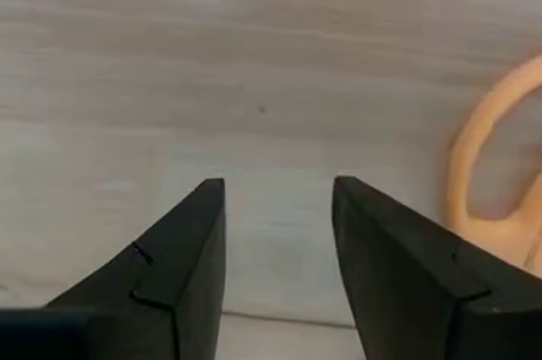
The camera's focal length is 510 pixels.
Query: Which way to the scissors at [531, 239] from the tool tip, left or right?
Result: Looks like right.
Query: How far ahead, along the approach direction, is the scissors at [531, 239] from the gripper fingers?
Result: Close to 0.7 inches.
